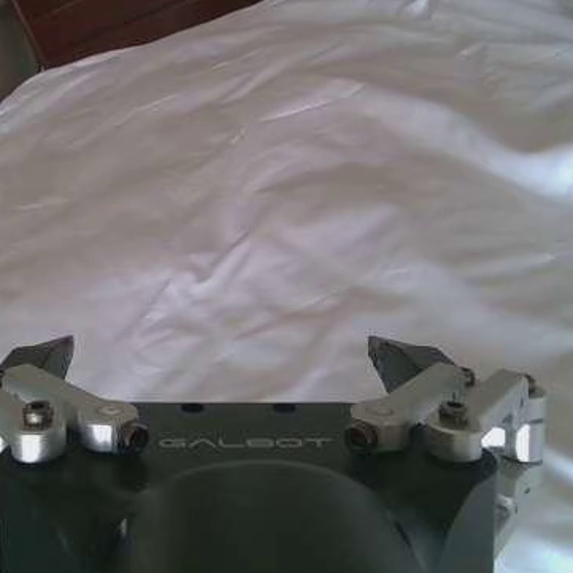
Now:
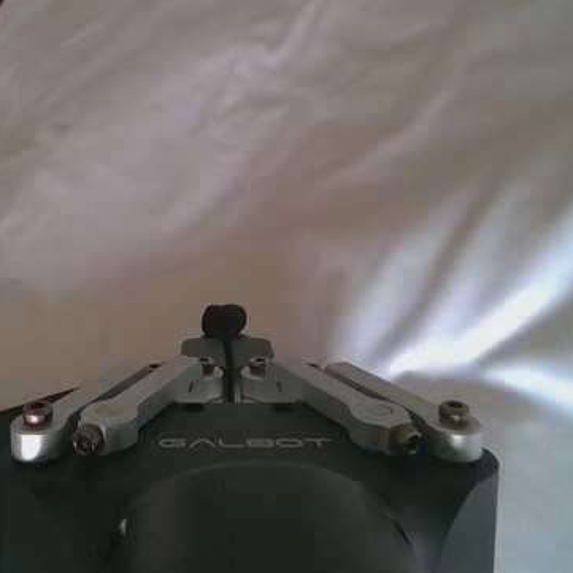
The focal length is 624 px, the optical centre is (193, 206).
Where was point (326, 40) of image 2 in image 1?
[244, 287]
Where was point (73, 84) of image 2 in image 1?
[25, 252]
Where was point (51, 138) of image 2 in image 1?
out of view
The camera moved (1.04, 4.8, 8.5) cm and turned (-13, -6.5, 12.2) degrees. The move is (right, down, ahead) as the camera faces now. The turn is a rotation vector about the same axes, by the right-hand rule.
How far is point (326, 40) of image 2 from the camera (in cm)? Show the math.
In image 1: (244, 287)
Lens distortion: small
Without the rotation = (244, 287) rotated by (13, 6.5, -12.2) degrees = (317, 125)
Shift in y = 125 − 40 = 85 px
Pixels from centre = 125 − 206 = -81 px
Depth = (focal length × move down − pixels from centre × move ahead) / shift = (624 × 4.8 − (-81) × 8.5) / 85 = (2995.2 − (-688.5)) / 85 = 3683.7 / 85 = 43.3 cm
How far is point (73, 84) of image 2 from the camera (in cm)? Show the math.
In image 1: (25, 252)
Lens distortion: small
Without the rotation = (25, 252) rotated by (13, 6.5, -12.2) degrees = (97, 138)
Shift in y = 138 − 84 = 54 px
Pixels from centre = 138 − 206 = -68 px
Depth = (focal length × move down − pixels from centre × move ahead) / shift = (624 × 4.8 − (-68) × 8.5) / 54 = (2995.2 − (-578)) / 54 = 3573.2 / 54 = 66.2 cm
